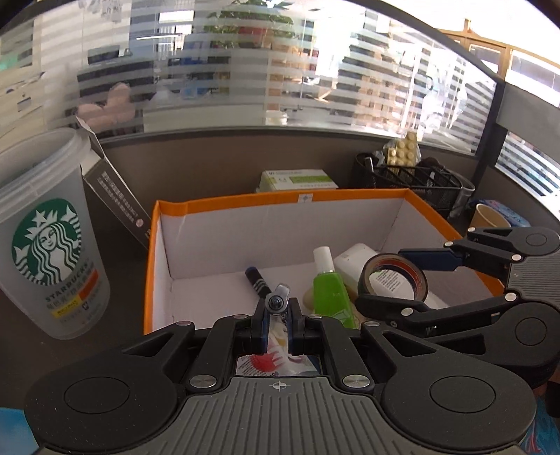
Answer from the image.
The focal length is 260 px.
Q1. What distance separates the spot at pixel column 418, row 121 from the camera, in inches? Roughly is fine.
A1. It's about 15 inches away.

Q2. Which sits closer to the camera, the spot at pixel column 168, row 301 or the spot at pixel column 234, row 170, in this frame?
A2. The spot at pixel column 168, row 301 is closest.

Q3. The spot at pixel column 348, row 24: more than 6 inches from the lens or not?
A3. Yes

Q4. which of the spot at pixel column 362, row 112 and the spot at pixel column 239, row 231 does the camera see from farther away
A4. Looks like the spot at pixel column 362, row 112.

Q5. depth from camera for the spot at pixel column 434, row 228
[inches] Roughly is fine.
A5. Roughly 10 inches.

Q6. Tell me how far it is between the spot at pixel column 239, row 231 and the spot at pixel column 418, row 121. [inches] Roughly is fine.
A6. Close to 15 inches.

